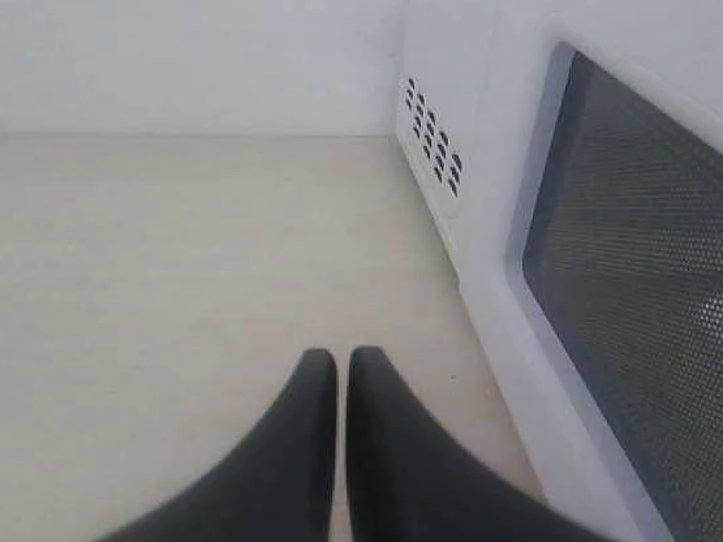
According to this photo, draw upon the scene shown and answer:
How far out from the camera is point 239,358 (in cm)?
36.2

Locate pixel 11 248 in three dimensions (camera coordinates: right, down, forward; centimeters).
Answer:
(-24.3, -1.6, 44.1)

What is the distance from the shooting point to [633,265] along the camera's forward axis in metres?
0.250

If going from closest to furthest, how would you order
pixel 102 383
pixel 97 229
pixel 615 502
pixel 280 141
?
pixel 615 502 → pixel 102 383 → pixel 97 229 → pixel 280 141

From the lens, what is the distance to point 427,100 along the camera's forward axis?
48.2cm

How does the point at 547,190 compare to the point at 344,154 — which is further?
the point at 344,154

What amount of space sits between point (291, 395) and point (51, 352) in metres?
0.311

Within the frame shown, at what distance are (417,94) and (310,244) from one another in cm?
15.5

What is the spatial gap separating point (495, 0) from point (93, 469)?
0.309 meters

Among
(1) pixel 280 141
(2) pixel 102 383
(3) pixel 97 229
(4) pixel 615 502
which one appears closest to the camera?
(4) pixel 615 502

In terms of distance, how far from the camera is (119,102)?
22.81 inches

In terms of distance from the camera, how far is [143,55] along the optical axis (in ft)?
1.819

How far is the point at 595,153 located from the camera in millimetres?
270

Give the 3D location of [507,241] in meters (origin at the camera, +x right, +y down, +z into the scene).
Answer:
(0.078, -0.016, 0.346)

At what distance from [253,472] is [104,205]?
468 millimetres

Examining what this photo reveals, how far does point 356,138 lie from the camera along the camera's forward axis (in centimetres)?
62.3

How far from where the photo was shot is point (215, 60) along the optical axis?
563 mm

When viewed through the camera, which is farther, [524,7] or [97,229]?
[97,229]

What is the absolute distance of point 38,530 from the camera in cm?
27.2

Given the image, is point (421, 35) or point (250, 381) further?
point (421, 35)

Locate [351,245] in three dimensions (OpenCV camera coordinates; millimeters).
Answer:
(-8, -19, 465)

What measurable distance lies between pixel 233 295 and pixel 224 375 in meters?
0.074

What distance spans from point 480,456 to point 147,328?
20.2 cm
